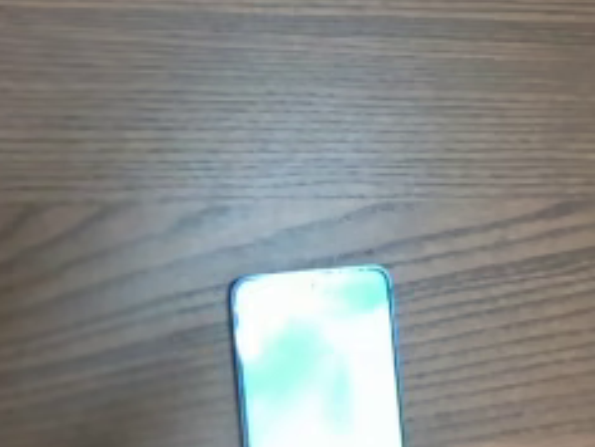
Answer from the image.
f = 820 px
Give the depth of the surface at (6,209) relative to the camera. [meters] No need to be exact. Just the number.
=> 0.36
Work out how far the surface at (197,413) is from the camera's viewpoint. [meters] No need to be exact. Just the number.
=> 0.37
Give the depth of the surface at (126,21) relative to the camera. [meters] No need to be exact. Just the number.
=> 0.38
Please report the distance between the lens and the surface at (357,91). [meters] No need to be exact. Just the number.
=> 0.40
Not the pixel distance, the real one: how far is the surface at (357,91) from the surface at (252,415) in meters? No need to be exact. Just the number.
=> 0.16
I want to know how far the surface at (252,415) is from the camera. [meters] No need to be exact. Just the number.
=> 0.37
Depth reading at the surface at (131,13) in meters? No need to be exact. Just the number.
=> 0.38
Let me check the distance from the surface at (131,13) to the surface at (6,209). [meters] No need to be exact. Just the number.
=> 0.11
